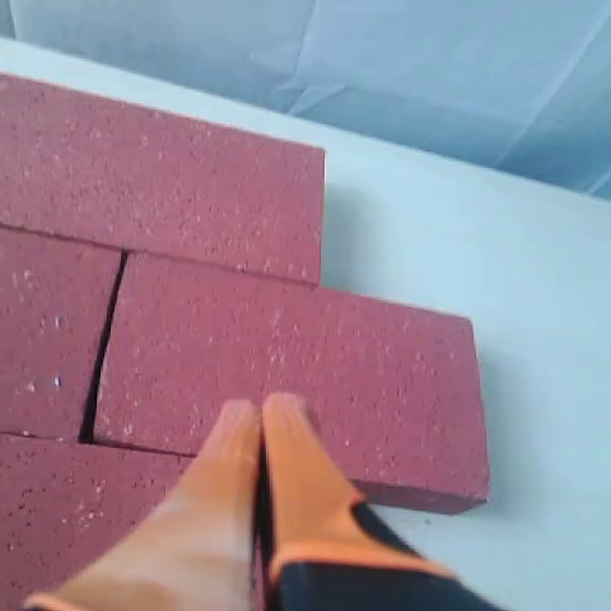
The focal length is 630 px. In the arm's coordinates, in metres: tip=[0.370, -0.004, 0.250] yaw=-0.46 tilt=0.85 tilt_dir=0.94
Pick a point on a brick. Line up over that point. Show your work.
Brick: pixel (61, 162)
Spot straight below the gripper: (169, 545)
Gap right in the image ≈ -0.087 m
Gap up in the image ≈ 0.227 m
Image right, in the arm's axes = (cos(yaw), sin(yaw)) = (cos(-0.46), sin(-0.46)) = (0.896, -0.444)
Image up, in the arm's axes = (-sin(yaw), cos(yaw)) = (0.444, 0.896)
Move = gap right × image right + gap up × image up = -0.087 × (0.896, -0.444) + 0.227 × (0.444, 0.896) = (0.023, 0.242) m
Target = tip + move = (0.370, -0.004) + (0.023, 0.242) = (0.393, 0.238) m
Distance to move = √(0.023² + 0.242²) = 0.243 m
Lined up to begin with (within 0.02 m)? 0.243 ≥ 0.02, so no
